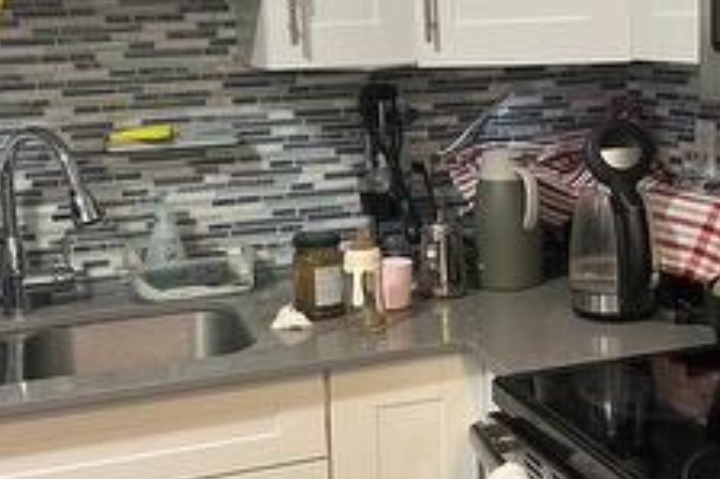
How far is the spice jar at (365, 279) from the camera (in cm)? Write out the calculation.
Opposite edges: (360, 228), (370, 328)
Actual span ≈ 16.9 cm
Apparent span = sqrt((370 - 360)^2 + (328 - 228)^2) = 100 px
Focal length ≈ 1210 px
Depth = focal length * actual span / apparent span = 1210 * 16.9 / 100 = 204.5 cm
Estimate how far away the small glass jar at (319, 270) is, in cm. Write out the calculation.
Opposite edges: (315, 230), (320, 319)
Actual span ≈ 14.7 cm
Apparent span = sqrt((320 - 315)^2 + (319 - 230)^2) = 89 px
Depth = focal length * actual span / apparent span = 1210 * 14.7 / 89 = 199.9 cm
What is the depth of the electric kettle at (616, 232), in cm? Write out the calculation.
Opposite edges: (611, 118), (611, 321)
Actual span ≈ 32.0 cm
Apparent span = 321 - 118 = 203 px
Depth = focal length * actual span / apparent span = 1210 * 32.0 / 203 = 190.7 cm
